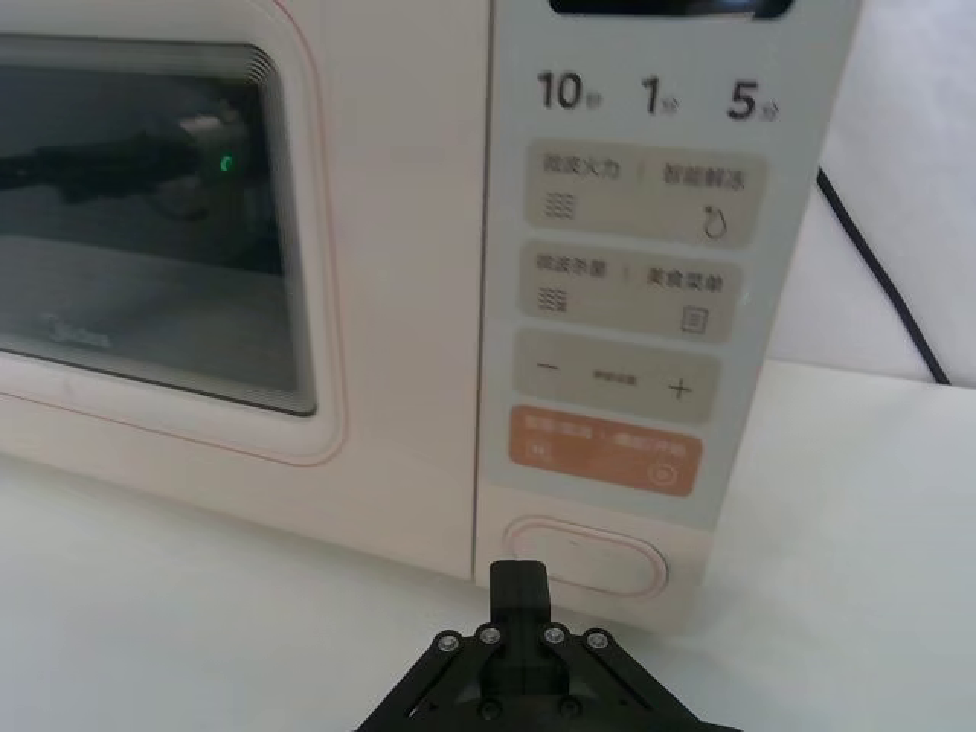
> Work out how far the button located at (589, 557) is from the camera's viewpoint.
I'd estimate 21.0 centimetres.
> Measure longest side of the button located at (589, 557).
About 5.6 centimetres.
